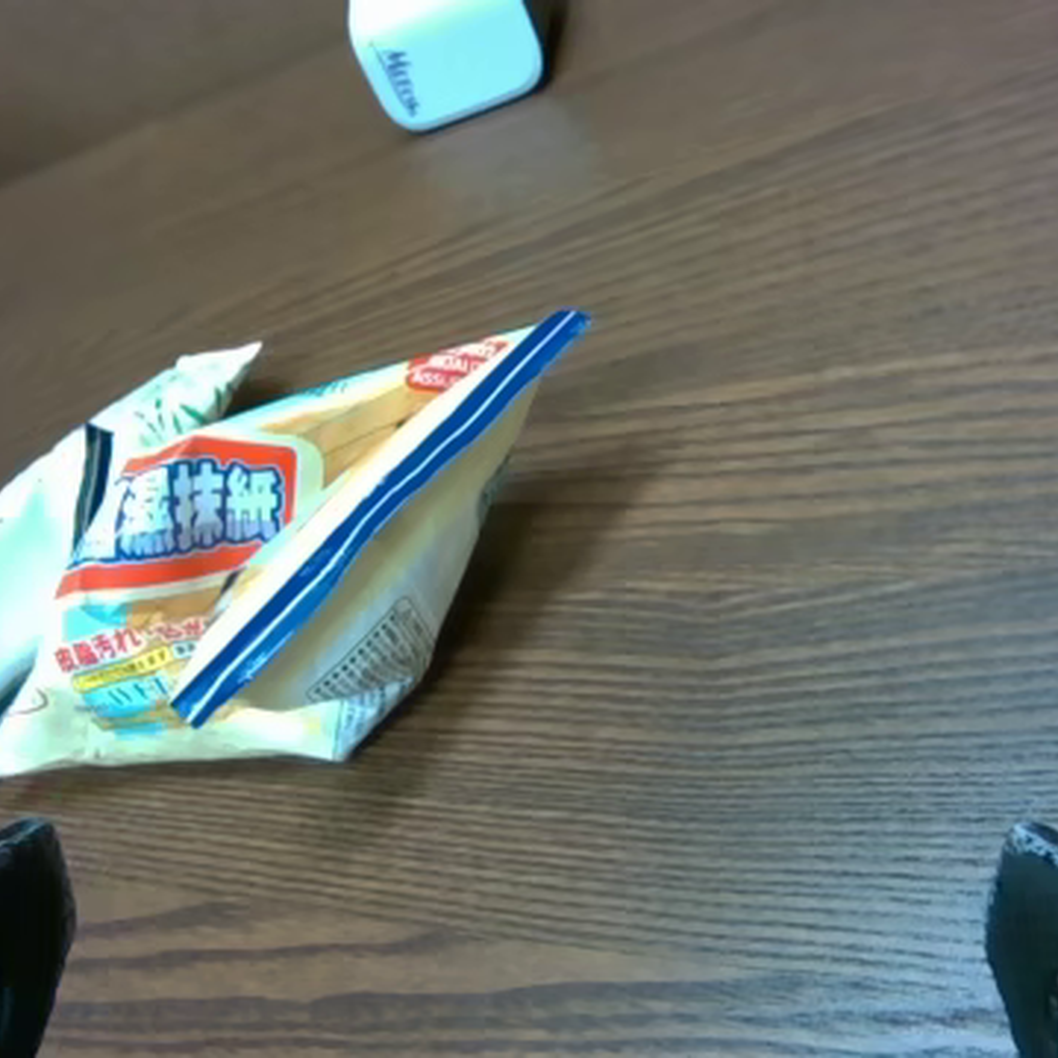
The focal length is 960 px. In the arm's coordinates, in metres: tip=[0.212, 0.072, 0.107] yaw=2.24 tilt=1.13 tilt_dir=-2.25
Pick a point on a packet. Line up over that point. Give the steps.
Packet: pixel (254, 589)
Going straight down, the gripper lands at: (788, 1055)
Gap right in the picture ≈ -0.095 m
Gap up in the picture ≈ 0.093 m
Picture right, in the arm's axes = (cos(yaw), sin(yaw)) = (cos(2.24), sin(2.24)) = (-0.620, 0.784)
Picture up, in the arm's axes = (-sin(yaw), cos(yaw)) = (-0.784, -0.620)
Move = gap right · picture right + gap up · picture up = -0.095 · (-0.620, 0.784) + 0.093 · (-0.784, -0.620) = (-0.014, -0.132) m
New position = tip + move = (0.212, 0.072) + (-0.014, -0.132) = (0.198, -0.060) m
Length of the move = √((-0.014)² + (-0.132)²) = 0.133 m
Already lined up (within 0.02 m)? 0.133 ≥ 0.02, so no
